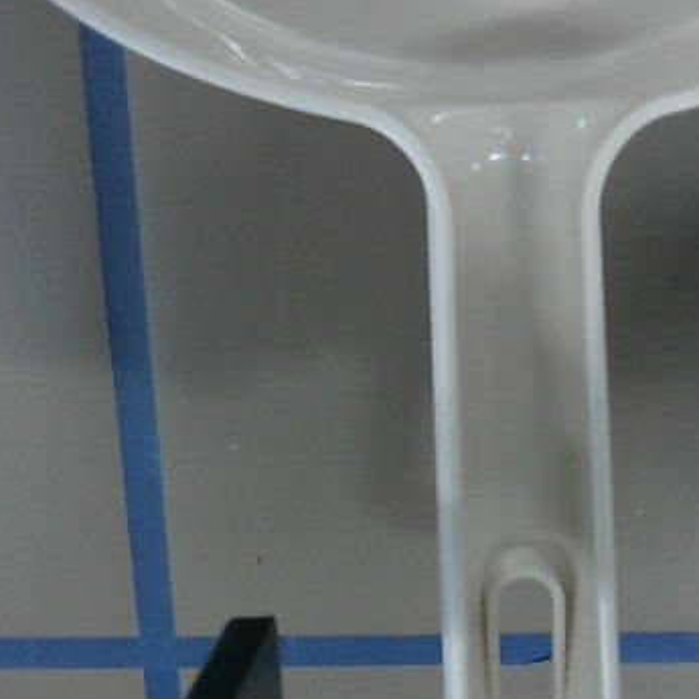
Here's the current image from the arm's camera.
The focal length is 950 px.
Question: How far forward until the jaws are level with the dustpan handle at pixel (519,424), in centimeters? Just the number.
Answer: 1.6

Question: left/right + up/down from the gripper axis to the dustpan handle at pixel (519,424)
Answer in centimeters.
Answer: 0.6 left, 3.2 up

